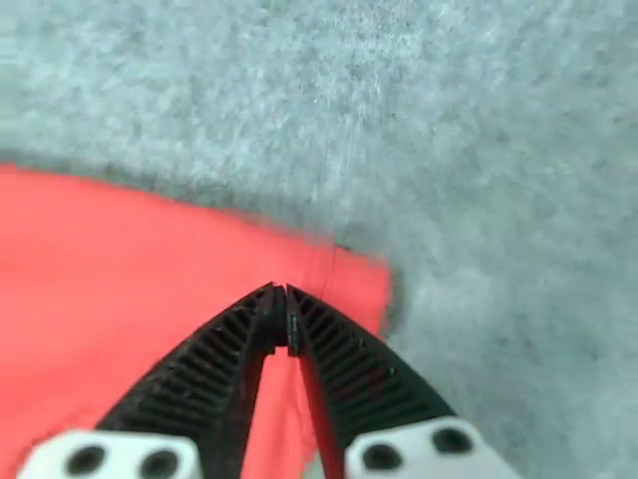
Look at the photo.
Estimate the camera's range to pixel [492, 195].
I'd say 156 millimetres.
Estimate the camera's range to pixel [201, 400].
I'd say 88 millimetres.
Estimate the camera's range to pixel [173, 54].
I'd say 143 millimetres.
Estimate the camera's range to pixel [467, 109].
I'd say 147 millimetres.
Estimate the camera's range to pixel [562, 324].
I'd say 172 millimetres.
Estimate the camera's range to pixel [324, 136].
I'd say 151 millimetres.
